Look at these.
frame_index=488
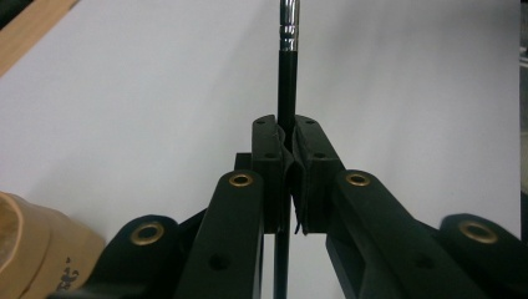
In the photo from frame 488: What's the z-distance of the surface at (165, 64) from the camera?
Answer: approx. 29.0 cm
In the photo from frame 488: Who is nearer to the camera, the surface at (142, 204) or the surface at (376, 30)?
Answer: the surface at (142, 204)
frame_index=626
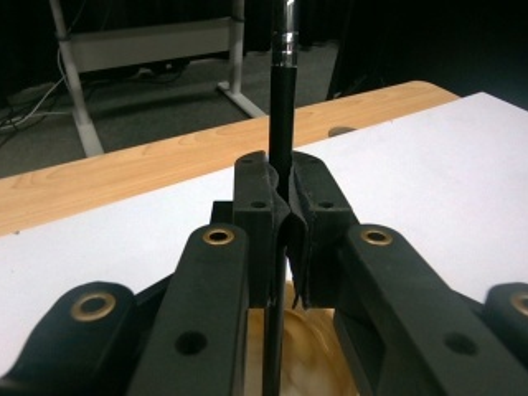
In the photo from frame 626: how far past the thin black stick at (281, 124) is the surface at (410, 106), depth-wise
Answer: approx. 41.3 cm
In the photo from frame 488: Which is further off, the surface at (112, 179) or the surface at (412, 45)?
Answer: the surface at (412, 45)
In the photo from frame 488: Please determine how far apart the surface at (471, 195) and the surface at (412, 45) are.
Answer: approx. 16.2 cm
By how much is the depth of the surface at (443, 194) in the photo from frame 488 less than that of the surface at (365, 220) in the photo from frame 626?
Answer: 8.8 cm
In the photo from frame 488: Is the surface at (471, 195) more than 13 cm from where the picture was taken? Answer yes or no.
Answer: yes
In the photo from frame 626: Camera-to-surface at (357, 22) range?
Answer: approx. 128.1 cm
